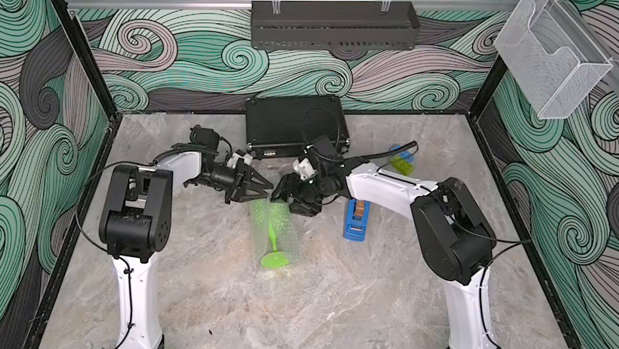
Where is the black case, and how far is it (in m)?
(297, 134), 0.816 m
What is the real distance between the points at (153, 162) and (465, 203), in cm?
49.7
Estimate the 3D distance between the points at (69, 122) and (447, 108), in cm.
116.7
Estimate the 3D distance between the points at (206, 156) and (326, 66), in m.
0.522
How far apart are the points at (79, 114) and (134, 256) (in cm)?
65.7
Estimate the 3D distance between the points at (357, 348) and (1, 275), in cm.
75.1
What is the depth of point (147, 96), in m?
1.238
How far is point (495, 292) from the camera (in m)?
0.872
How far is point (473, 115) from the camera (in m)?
1.262
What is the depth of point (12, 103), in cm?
81.8
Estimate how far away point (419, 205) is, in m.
0.554
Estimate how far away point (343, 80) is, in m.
1.200
